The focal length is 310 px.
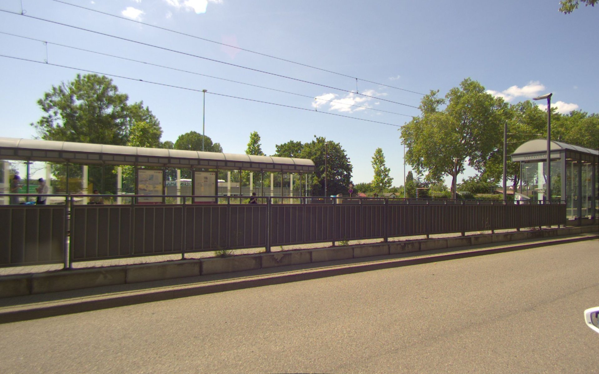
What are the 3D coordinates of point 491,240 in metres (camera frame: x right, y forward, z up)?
(5.38, 8.73, -1.41)

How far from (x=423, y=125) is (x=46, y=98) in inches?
1967

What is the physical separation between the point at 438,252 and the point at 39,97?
163 feet

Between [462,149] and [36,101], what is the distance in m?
59.9

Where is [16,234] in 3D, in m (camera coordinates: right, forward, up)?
(-3.47, 3.74, -0.53)

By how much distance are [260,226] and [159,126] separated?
1849 inches

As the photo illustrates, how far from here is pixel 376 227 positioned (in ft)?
22.0

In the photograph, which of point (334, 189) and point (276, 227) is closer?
point (276, 227)

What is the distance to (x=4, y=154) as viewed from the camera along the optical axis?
11819mm

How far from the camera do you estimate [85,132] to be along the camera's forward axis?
39.4 m

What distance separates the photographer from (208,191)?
17455 mm

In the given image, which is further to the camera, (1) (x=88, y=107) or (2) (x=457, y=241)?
(1) (x=88, y=107)

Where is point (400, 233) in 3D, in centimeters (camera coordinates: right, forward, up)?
(230, 717, -99)

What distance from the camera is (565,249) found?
344 inches

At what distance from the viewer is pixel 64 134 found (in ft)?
128

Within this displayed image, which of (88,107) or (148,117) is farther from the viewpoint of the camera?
(148,117)

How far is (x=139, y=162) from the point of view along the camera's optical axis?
15.7 metres

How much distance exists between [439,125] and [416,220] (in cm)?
4140

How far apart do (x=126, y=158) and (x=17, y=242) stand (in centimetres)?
1120

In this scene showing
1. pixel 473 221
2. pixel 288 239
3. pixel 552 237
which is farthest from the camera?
pixel 552 237

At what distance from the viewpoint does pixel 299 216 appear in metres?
5.77

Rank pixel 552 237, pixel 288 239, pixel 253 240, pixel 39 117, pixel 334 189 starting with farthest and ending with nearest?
pixel 334 189 → pixel 39 117 → pixel 552 237 → pixel 288 239 → pixel 253 240

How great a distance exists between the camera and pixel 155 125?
46.1 m
